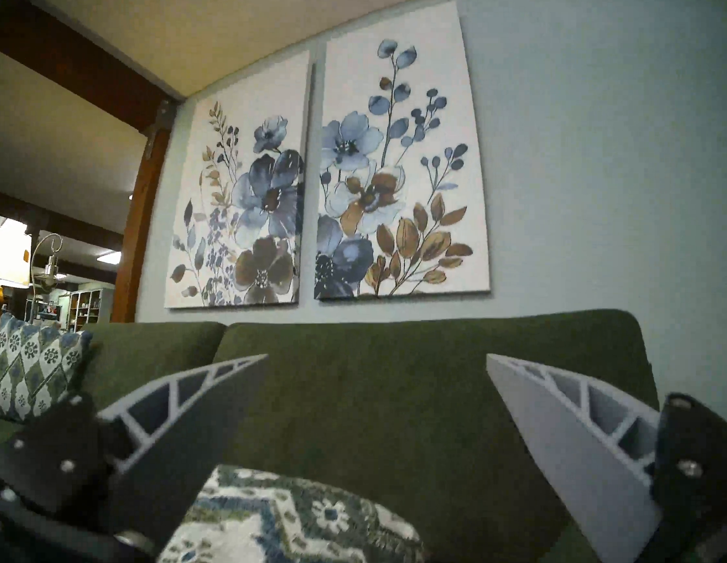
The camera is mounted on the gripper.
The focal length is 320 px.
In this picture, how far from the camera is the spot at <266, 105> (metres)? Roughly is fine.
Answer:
~1.46 metres.
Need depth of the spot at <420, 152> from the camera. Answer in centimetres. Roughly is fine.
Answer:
~107 centimetres.
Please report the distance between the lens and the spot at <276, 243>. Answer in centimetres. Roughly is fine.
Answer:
~128 centimetres.
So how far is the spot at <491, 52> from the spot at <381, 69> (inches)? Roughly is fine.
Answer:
~17 inches.
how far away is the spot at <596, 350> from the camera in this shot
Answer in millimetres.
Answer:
~499 millimetres.
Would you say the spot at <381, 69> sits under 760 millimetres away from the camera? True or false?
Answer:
False.
